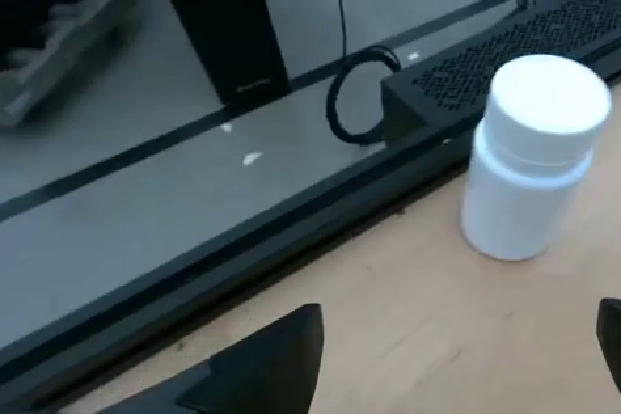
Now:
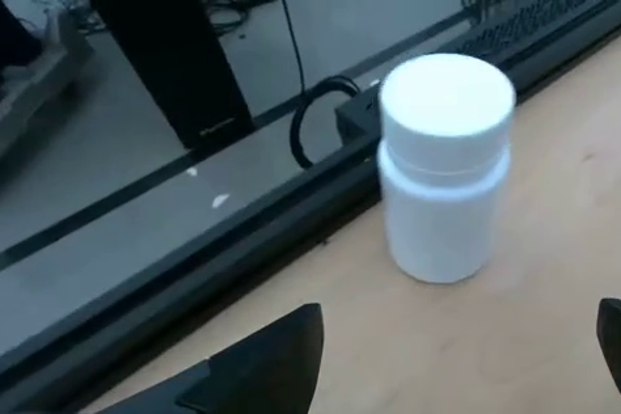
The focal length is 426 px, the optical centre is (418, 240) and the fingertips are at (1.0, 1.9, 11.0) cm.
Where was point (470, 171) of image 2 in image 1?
[559, 164]
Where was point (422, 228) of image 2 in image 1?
[502, 209]
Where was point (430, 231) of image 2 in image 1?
[509, 212]
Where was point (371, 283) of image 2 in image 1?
[441, 254]
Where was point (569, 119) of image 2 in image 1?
out of view
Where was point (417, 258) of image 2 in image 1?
[489, 235]
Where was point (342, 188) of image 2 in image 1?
[427, 163]
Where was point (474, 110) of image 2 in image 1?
[574, 112]
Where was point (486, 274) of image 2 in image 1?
[545, 260]
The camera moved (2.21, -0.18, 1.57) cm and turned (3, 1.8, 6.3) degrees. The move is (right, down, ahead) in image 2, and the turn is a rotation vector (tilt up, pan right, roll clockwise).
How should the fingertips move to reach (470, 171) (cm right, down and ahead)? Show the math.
Same point in image 1: (559, 164)
Lens distortion: small
Corrected for the turn = (559, 164) rotated by (-3, -1.8, -6.3) degrees = (535, 173)
Shift in x = 535 - 470 = 65 px
Pixels from centre = 535 - 418 = 117 px
Depth = (focal length × move right - pixels from centre × move ahead) / shift = (426 × 2.21 - 117 × 1.57) / 65 = (941.46 - 183.69) / 65 = 757.77 / 65 = 11.7 cm
Right of the camera = (x - centre x) × depth / focal length = (470 - 418) × 11.7 / 426 = 1.4 cm
Down from the camera = (y - centre y) × depth / focal length = (171 - 240) × 11.7 / 426 = -1.9 cm
Offset = (right, down, depth) - fingertips = (1.4, -1.9, 11.7) - (1.0, 1.9, 11.0) = (0.4, -3.8, 0.7) cm
Is that point where the fingertips would close? no
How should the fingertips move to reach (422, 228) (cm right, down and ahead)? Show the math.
Same point in image 1: (502, 209)
Lens distortion: small
Corrected for the turn = (502, 209) rotated by (-3, -1.8, -6.3) degrees = (485, 223)
Shift in x = 485 - 422 = 63 px
Pixels from centre = 485 - 418 = 67 px
Depth = (focal length × move right - pixels from centre × move ahead) / shift = (426 × 2.21 - 67 × 1.57) / 63 = (941.46 - 105.19) / 63 = 836.27 / 63 = 13.3 cm
Right of the camera = (x - centre x) × depth / focal length = (422 - 418) × 13.3 / 426 = 0.1 cm
Down from the camera = (y - centre y) × depth / focal length = (228 - 240) × 13.3 / 426 = -0.4 cm
Offset = (right, down, depth) - fingertips = (0.1, -0.4, 13.3) - (1.0, 1.9, 11.0) = (-0.9, -2.3, 2.3) cm
Is that point where the fingertips would close? no
